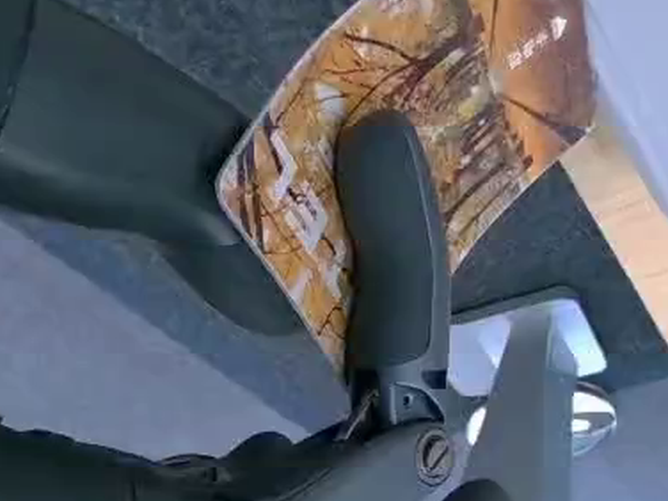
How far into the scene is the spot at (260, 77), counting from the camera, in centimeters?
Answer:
Maybe 117.3 centimeters.
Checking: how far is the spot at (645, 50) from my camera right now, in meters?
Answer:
Looks like 0.153 meters.
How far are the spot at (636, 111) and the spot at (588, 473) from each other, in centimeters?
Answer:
Best guess: 220.6 centimeters.
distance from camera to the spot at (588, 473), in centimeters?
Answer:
About 215.3 centimeters from the camera.
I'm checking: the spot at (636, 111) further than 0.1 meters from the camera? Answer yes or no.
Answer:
yes
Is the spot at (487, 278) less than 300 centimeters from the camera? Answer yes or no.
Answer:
yes
